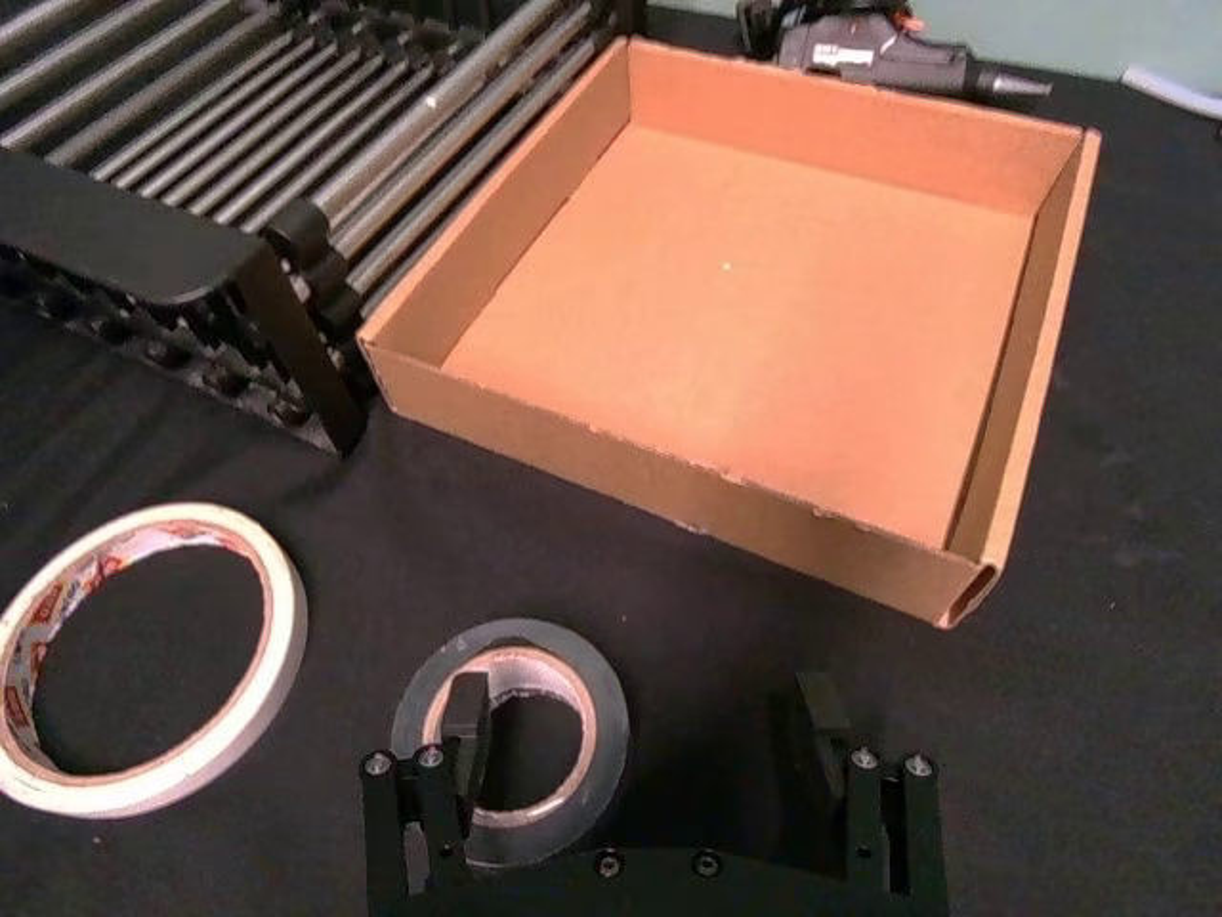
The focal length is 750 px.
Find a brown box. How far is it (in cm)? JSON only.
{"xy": [749, 297], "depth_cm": 29.6}
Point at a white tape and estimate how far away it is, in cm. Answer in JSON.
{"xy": [41, 610], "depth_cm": 23.0}
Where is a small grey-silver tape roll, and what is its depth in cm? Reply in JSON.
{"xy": [527, 658], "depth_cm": 20.7}
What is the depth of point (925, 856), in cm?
14.0
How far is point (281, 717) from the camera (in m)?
0.214
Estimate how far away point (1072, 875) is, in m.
0.181
